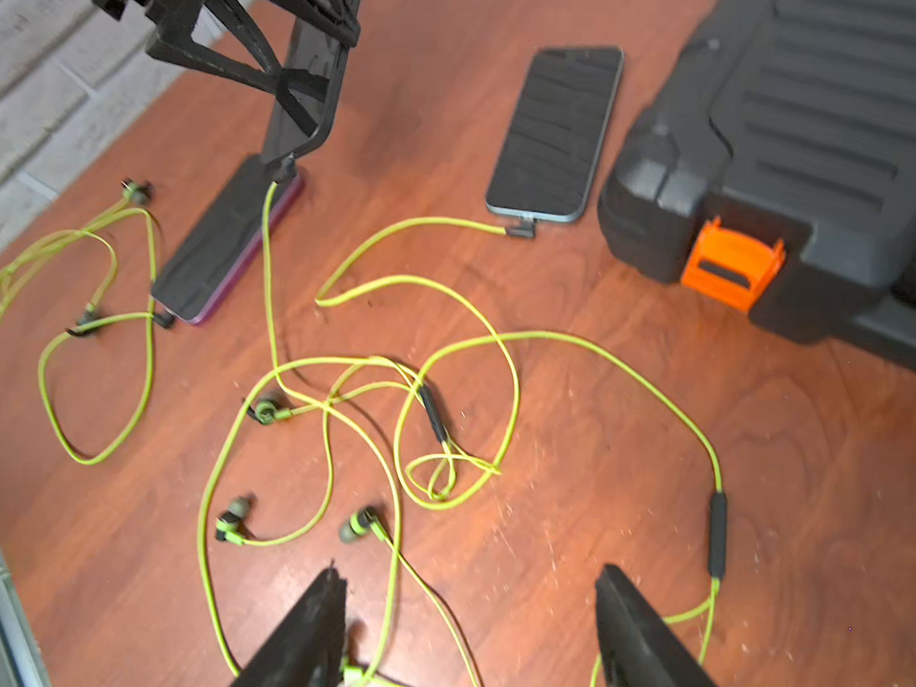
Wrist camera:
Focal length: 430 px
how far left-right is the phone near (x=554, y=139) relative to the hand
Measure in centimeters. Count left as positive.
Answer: -5.6
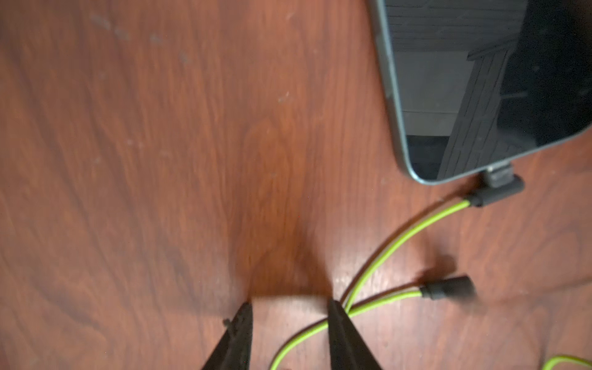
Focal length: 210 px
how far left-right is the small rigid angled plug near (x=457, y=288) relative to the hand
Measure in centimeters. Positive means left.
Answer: -7.7
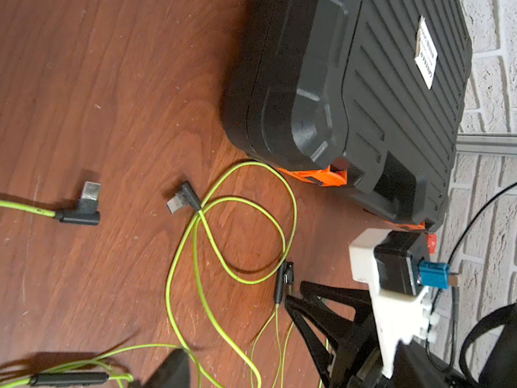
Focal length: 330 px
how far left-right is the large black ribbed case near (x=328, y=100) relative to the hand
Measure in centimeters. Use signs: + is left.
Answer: -2.1
